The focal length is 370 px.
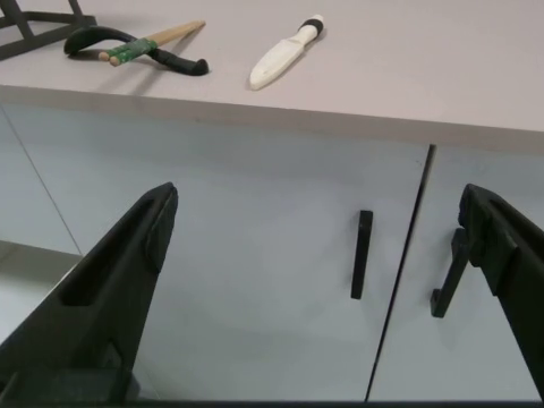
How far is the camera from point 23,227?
0.494 metres

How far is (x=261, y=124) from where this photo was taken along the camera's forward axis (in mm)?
277

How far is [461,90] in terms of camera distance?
11.30 inches

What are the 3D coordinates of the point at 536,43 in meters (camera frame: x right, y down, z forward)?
(0.289, -0.175, 0.381)

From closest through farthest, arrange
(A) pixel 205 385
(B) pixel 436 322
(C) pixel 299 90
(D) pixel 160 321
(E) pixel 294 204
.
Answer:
(C) pixel 299 90, (E) pixel 294 204, (B) pixel 436 322, (D) pixel 160 321, (A) pixel 205 385

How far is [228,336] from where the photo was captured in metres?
0.532

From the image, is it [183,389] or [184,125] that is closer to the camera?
[184,125]

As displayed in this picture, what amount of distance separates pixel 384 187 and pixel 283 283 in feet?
0.580

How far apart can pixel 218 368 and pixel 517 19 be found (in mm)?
687

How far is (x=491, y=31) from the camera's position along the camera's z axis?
432 mm

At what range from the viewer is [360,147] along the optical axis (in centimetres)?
28.8

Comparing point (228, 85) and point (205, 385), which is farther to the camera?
point (205, 385)

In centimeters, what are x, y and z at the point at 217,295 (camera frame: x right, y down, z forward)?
(-7.0, 11.6, 47.1)

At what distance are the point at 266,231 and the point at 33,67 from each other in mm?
274

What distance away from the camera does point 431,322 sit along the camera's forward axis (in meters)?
0.409

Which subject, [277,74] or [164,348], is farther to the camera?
[164,348]

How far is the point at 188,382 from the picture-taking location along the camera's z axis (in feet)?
2.244

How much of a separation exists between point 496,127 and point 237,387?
0.585 metres

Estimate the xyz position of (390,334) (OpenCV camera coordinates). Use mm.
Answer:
(145, 161, 441)

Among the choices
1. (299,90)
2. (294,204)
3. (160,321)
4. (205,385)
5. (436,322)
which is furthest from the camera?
(205,385)

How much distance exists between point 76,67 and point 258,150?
201 mm

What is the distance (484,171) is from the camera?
0.278m

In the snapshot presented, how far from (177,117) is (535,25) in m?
0.462
